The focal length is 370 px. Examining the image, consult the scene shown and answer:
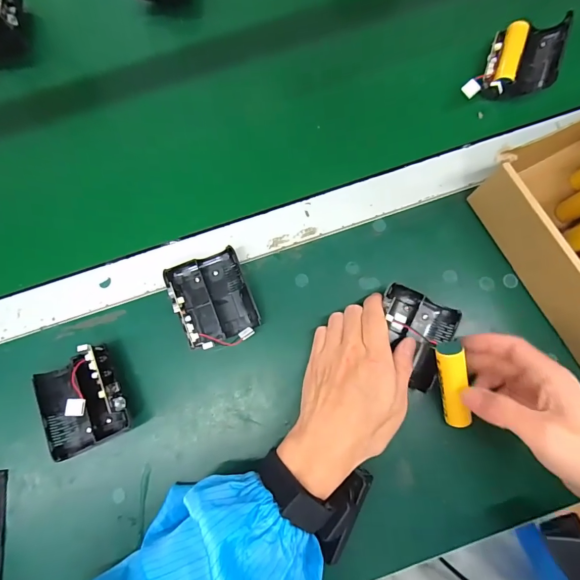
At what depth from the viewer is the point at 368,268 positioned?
365mm

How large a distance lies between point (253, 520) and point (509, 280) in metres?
0.307

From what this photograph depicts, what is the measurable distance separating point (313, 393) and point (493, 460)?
170 mm

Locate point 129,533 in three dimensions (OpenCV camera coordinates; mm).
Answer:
(-139, 210, 320)

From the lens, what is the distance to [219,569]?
22.7 centimetres

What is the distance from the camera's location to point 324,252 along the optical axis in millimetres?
369

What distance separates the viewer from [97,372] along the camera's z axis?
1.023 ft

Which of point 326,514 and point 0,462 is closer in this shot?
point 326,514

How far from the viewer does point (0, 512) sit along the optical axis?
323 mm

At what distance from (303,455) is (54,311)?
27.3 centimetres

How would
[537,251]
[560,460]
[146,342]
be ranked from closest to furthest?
1. [560,460]
2. [537,251]
3. [146,342]

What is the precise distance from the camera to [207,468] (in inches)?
13.00

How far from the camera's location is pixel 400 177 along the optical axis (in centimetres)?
37.9

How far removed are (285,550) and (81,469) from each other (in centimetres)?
19.8

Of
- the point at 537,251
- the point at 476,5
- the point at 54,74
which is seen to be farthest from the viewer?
the point at 476,5

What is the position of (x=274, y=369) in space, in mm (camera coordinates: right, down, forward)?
(-15, 75, 349)

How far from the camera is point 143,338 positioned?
0.356 meters

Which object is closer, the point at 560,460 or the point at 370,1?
the point at 560,460

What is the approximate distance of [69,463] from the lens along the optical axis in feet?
1.074

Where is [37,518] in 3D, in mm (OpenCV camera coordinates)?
(-222, 201, 327)

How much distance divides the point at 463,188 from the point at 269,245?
20.4 centimetres

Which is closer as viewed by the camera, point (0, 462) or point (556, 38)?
point (0, 462)

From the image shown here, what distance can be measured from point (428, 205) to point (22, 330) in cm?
41.5
